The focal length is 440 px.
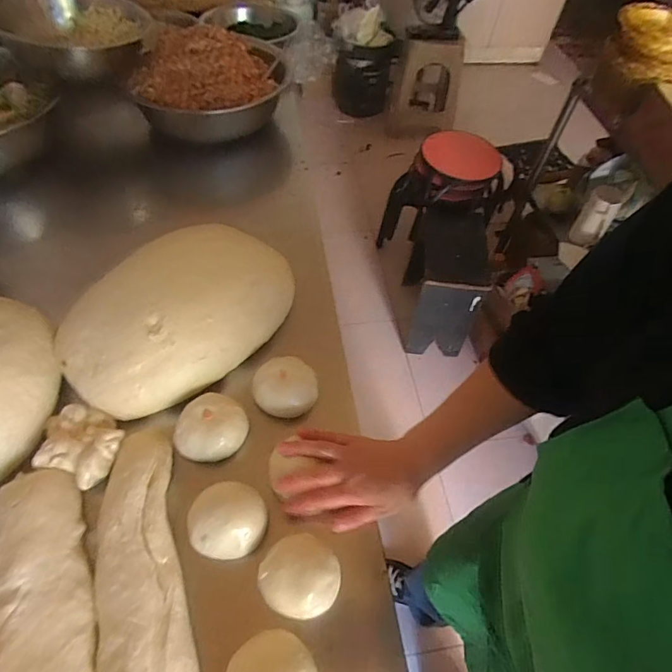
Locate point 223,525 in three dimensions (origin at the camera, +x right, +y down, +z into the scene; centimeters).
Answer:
(-11.6, 19.5, 45.3)

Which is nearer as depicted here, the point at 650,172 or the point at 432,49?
the point at 650,172

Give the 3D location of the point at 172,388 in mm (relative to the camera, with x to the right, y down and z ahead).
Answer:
(-199, 64, 538)

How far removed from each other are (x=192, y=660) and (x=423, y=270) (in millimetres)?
1500

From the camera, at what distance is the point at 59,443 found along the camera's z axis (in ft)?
1.61

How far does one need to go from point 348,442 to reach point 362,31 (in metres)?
2.62

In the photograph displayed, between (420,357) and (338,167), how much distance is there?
969 mm

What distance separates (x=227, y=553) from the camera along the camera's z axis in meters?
0.46

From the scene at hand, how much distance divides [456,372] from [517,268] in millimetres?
411

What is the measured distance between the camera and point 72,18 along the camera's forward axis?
36.02 inches

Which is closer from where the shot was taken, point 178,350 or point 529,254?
point 178,350

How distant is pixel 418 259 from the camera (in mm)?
1663

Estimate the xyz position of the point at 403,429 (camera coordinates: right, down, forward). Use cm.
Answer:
(23.1, 31.8, 149.6)

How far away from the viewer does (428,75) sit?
215.2 cm

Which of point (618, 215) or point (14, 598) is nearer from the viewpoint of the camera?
point (14, 598)

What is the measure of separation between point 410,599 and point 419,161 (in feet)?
4.40

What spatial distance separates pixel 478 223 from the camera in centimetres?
154.3

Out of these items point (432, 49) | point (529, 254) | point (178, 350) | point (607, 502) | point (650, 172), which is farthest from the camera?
point (432, 49)

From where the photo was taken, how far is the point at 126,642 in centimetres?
38.9

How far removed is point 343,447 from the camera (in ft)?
1.63

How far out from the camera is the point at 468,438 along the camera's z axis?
1.562 feet

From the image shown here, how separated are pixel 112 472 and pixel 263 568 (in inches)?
7.77

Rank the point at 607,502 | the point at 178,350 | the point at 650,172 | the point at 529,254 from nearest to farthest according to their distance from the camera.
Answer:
the point at 607,502 < the point at 178,350 < the point at 650,172 < the point at 529,254
